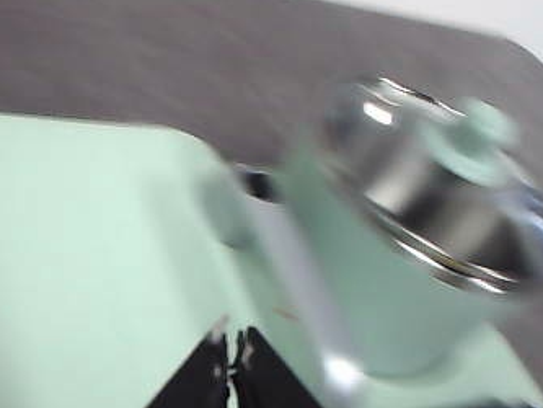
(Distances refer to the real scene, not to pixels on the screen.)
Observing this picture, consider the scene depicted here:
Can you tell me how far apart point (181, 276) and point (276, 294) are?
46 millimetres

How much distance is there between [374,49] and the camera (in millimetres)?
875

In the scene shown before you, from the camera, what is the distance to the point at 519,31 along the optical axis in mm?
1101

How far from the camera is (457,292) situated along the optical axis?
0.367 metres

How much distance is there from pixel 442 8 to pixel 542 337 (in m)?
0.545

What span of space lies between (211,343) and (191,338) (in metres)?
0.213

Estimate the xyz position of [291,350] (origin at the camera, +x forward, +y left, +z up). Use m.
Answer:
(0.324, -0.008, -0.063)

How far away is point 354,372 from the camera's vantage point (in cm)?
31.0

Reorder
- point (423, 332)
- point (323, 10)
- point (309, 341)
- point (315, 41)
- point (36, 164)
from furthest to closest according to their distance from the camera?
point (323, 10) → point (315, 41) → point (423, 332) → point (36, 164) → point (309, 341)

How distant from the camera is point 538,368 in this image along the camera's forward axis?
58.6cm

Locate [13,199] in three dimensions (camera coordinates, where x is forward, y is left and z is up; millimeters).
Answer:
(331, 117, 2)

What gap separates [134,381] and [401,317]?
147 mm

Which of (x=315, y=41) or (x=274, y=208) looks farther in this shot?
(x=315, y=41)

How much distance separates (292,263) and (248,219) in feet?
0.105

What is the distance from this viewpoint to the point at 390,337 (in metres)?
0.389

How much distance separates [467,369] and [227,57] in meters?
0.381

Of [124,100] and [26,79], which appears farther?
[124,100]

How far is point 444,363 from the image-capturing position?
420 mm

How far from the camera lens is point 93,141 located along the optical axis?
15.13 inches

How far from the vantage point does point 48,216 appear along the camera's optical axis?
0.333m

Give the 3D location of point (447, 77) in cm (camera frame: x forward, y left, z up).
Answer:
(91.6, -21.5, 15.5)

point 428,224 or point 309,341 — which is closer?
point 309,341

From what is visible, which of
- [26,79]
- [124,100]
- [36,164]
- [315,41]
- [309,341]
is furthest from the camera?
[315,41]
